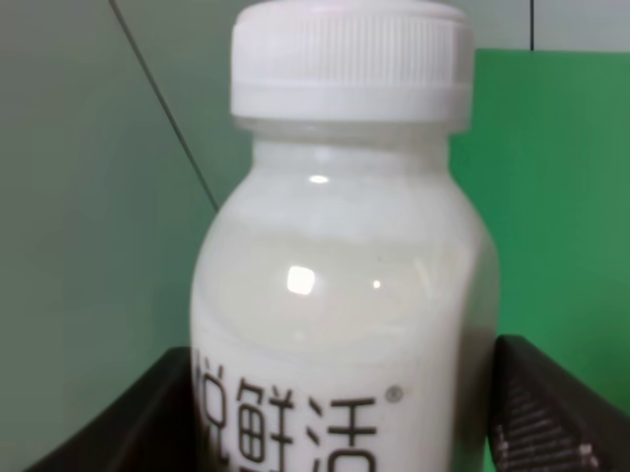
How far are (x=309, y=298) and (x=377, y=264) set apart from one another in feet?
0.036

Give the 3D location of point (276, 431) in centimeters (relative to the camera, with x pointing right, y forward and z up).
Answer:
(-0.6, 8.5, -2.7)

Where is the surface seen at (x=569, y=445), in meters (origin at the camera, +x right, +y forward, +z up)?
(0.033, 0.080, -0.027)

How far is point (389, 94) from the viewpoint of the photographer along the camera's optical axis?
84 mm

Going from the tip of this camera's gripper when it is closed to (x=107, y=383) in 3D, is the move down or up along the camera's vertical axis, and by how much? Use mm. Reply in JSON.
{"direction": "down", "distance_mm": 77}

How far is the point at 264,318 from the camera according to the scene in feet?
0.283

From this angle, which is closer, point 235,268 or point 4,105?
point 235,268

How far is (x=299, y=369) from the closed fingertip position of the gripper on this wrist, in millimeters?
43

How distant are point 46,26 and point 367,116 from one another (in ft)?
1.235

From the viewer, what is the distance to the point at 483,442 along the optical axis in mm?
108

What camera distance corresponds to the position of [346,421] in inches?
3.28

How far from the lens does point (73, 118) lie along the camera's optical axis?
40.4cm

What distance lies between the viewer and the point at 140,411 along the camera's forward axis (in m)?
0.089

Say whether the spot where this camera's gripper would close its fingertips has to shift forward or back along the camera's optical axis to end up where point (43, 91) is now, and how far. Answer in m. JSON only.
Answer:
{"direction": "forward", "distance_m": 0.264}

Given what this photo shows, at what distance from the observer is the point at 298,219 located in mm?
90

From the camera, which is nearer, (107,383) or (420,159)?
(420,159)

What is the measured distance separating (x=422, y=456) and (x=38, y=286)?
1.216 feet

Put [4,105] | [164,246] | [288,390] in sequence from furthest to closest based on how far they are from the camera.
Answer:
[164,246] > [4,105] > [288,390]

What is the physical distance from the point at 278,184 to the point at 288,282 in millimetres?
17

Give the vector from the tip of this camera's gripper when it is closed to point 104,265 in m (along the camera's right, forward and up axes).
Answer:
(-0.161, 0.315, 0.012)

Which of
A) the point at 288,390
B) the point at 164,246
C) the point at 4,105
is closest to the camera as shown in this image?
the point at 288,390

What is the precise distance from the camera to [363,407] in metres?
0.083

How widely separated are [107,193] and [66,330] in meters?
0.101

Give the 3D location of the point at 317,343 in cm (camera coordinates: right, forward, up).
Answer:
(0.0, 8.3, -1.4)

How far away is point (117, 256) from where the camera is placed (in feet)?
1.466

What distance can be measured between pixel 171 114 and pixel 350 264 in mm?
416

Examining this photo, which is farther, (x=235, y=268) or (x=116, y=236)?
(x=116, y=236)
